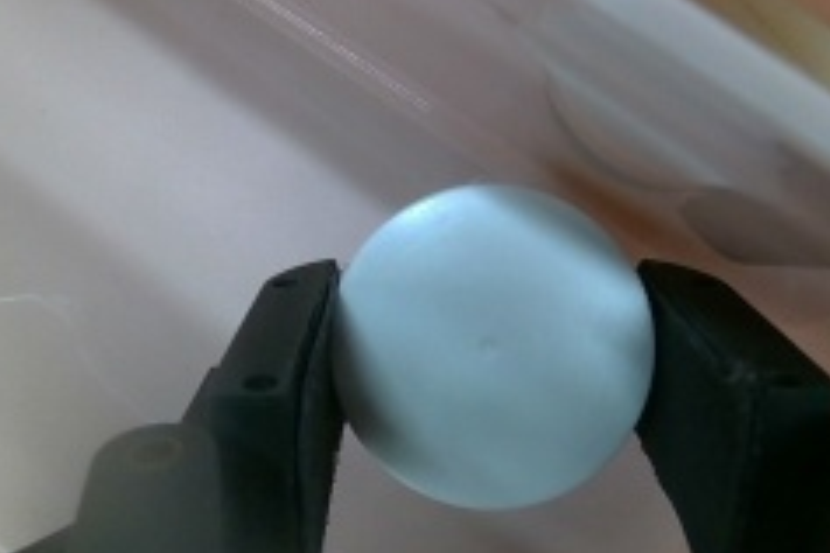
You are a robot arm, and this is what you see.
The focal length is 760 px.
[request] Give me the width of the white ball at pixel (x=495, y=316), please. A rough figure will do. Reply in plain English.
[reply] Best guess: 38 mm.
